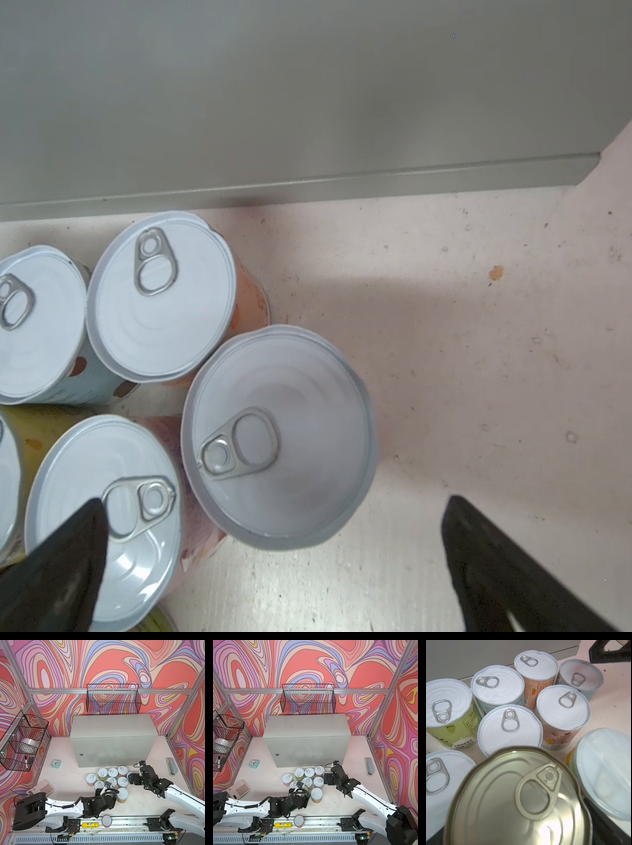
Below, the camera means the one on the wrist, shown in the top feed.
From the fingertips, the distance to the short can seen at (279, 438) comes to 4 cm.
